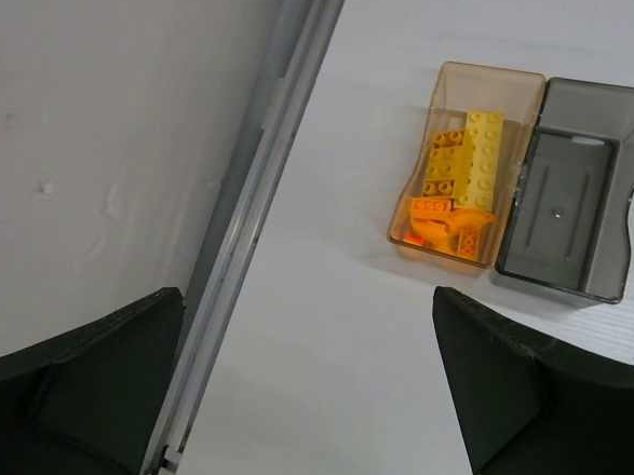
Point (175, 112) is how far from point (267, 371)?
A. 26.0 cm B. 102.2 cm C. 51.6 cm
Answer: A
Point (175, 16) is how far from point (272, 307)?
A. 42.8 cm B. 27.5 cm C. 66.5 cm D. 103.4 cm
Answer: B
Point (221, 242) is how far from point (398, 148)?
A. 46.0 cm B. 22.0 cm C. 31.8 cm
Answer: B
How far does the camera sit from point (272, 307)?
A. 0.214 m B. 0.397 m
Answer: B
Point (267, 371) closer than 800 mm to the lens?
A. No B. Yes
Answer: B
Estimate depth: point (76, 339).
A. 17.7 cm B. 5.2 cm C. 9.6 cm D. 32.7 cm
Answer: C
